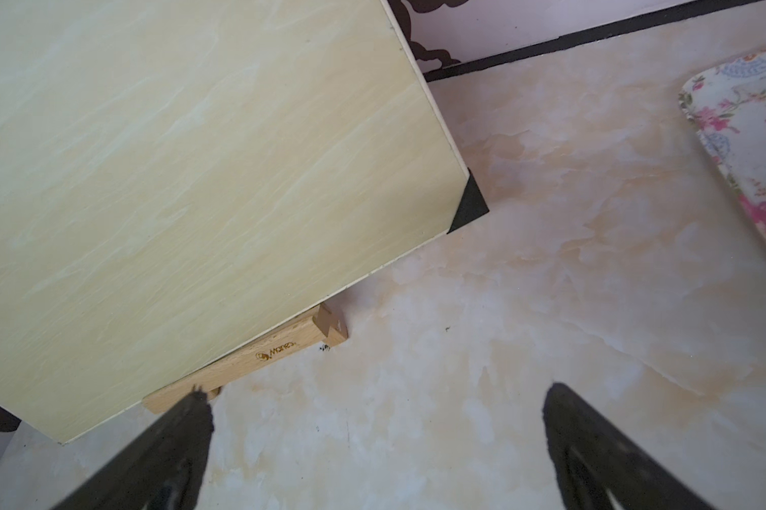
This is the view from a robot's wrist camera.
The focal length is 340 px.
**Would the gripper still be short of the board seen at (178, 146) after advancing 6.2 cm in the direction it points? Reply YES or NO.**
YES

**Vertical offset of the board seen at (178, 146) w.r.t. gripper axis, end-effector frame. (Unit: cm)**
up by 2.9 cm

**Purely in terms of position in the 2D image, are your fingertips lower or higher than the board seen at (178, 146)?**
lower

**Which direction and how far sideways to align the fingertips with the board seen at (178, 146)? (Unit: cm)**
left by 12.4 cm

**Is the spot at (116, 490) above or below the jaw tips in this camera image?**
below

